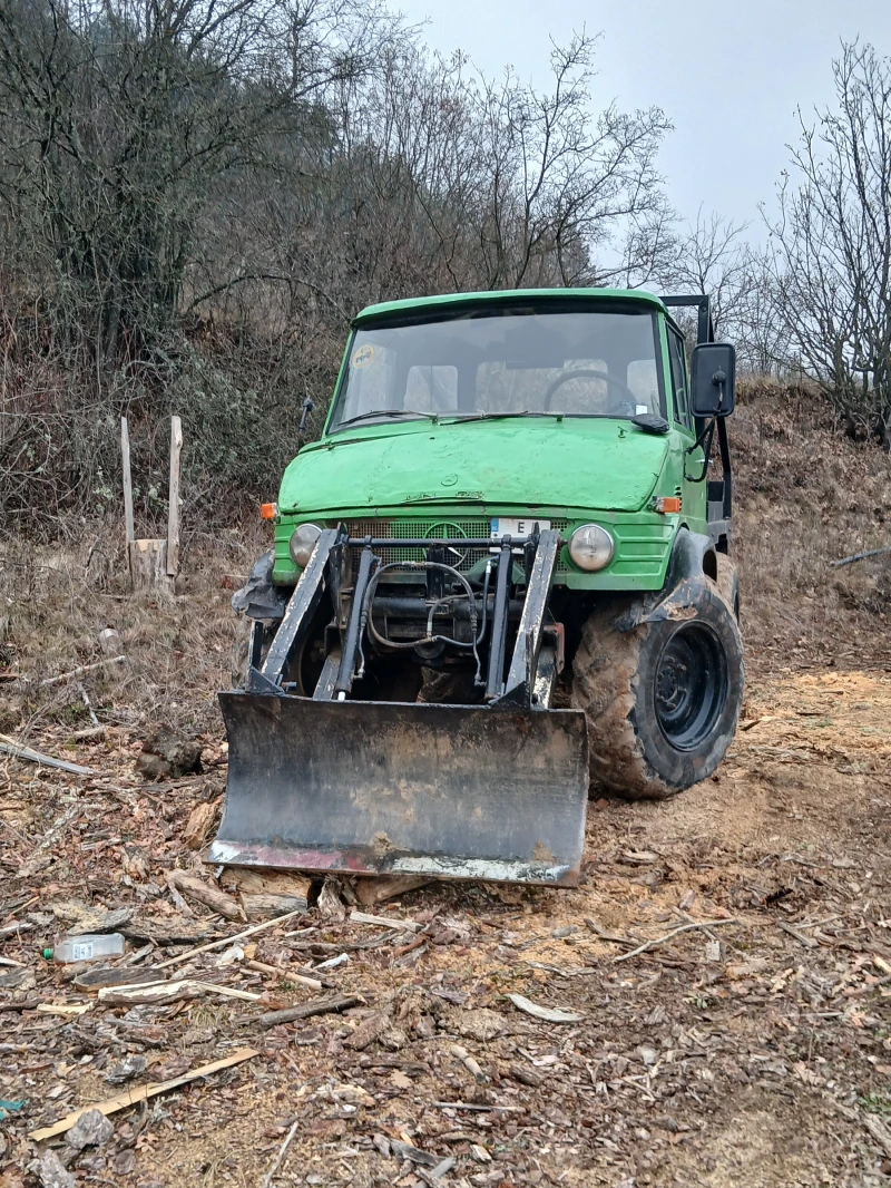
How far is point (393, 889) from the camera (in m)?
3.859
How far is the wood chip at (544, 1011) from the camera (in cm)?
299.6
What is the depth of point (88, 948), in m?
3.426
